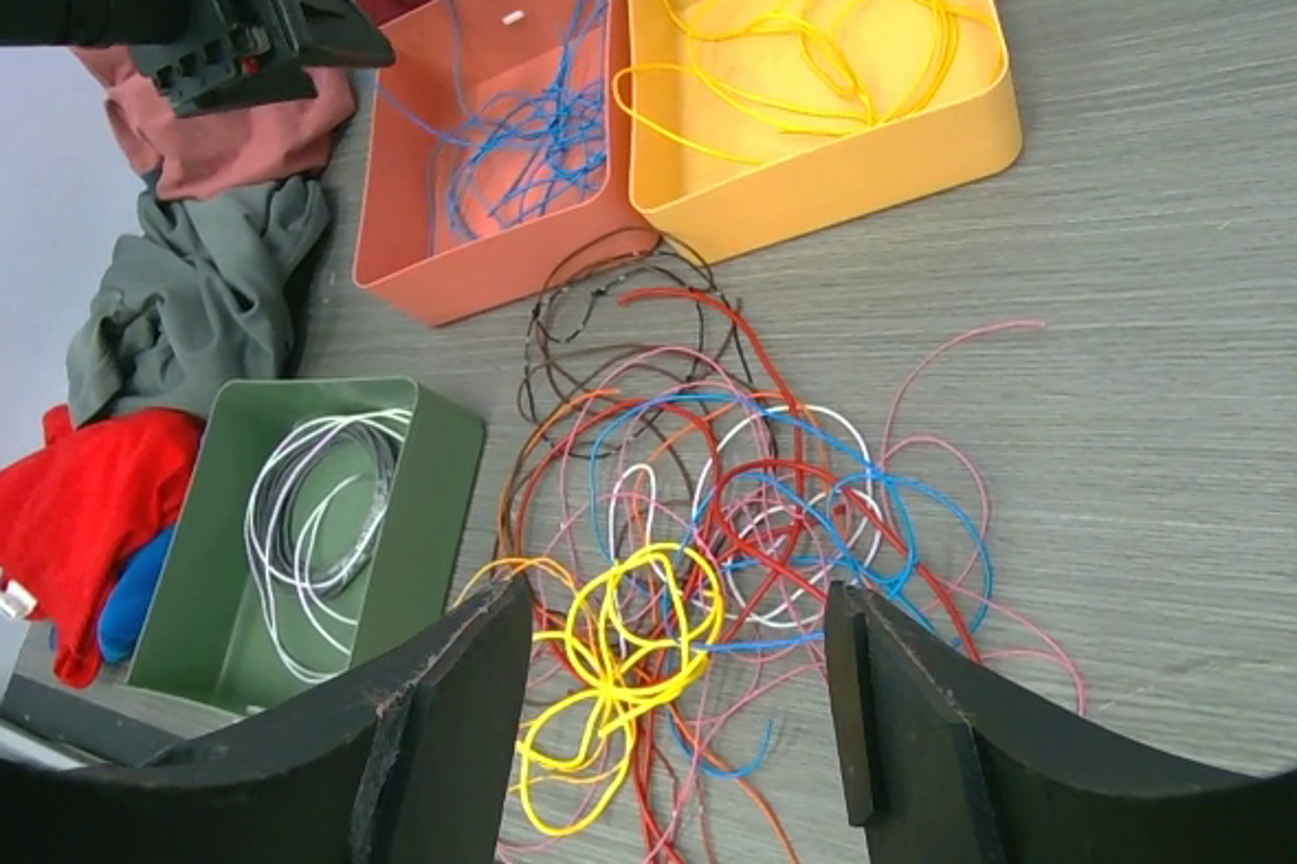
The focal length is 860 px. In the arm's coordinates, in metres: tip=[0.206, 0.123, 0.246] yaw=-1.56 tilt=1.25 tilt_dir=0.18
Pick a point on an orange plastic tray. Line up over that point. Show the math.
Orange plastic tray: pixel (462, 278)
Spot straight below the gripper: (958, 719)
Error right in the picture ~ -0.245 m
Error up in the picture ~ 0.255 m
Picture right, in the arm's axes = (cos(yaw), sin(yaw)) = (cos(-1.56), sin(-1.56)) = (0.011, -1.000)
Picture up, in the arm's axes = (-sin(yaw), cos(yaw)) = (1.000, 0.011)
Move = error right * picture right + error up * picture up = -0.245 * (0.011, -1.000) + 0.255 * (1.000, 0.011) = (0.252, 0.248) m
New position = tip + move = (0.206, 0.123) + (0.252, 0.248) = (0.458, 0.371) m
Distance to move = sqrt(0.252**2 + 0.248**2) = 0.354 m
Lined up already (within 0.02 m)? 0.354 >= 0.02, so no
